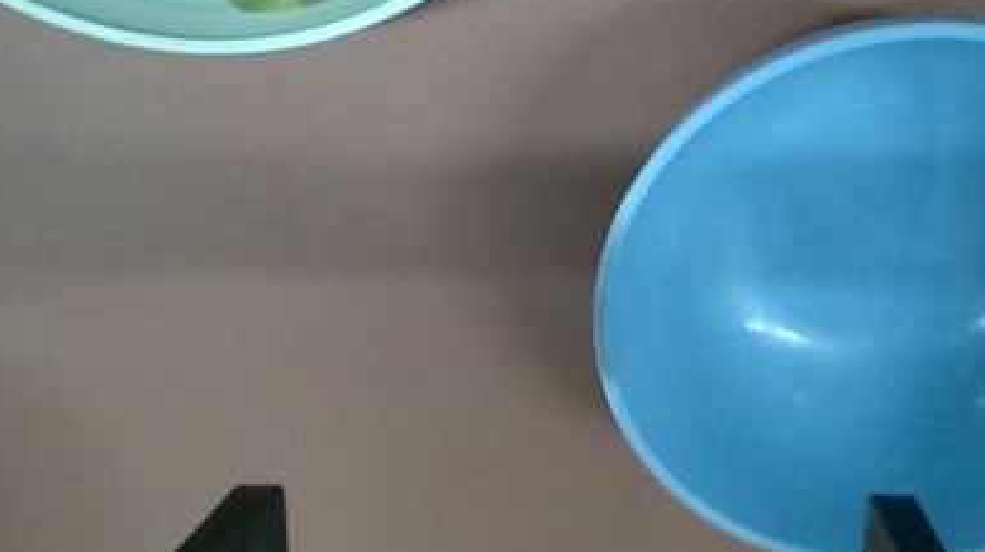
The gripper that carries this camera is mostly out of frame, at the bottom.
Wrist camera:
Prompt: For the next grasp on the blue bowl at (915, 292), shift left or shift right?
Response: Right.

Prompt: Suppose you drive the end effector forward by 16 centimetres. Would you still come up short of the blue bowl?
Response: No.

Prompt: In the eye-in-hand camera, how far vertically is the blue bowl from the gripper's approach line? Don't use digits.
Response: Up by two centimetres.

